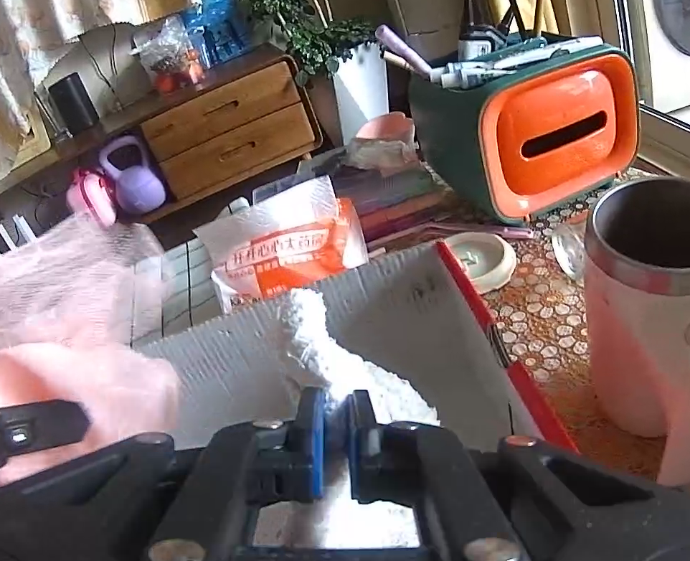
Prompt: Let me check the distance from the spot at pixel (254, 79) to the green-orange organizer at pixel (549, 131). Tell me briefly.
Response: About 4.4ft apart.

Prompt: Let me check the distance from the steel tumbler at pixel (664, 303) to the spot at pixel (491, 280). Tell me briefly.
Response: About 0.8ft apart.

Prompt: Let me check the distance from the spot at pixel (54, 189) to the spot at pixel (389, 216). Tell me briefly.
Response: About 5.9ft apart.

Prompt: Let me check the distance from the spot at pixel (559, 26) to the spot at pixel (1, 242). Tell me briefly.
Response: About 6.8ft apart.

